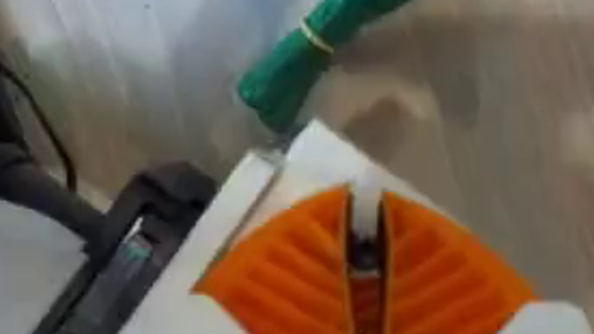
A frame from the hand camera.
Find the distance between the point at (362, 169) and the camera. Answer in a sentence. The camera is 21.0 centimetres from the point at (362, 169).
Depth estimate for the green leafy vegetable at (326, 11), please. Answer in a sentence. Its depth is about 34.4 centimetres.
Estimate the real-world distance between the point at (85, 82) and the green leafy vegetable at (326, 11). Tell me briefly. Roughly 12.8 centimetres.
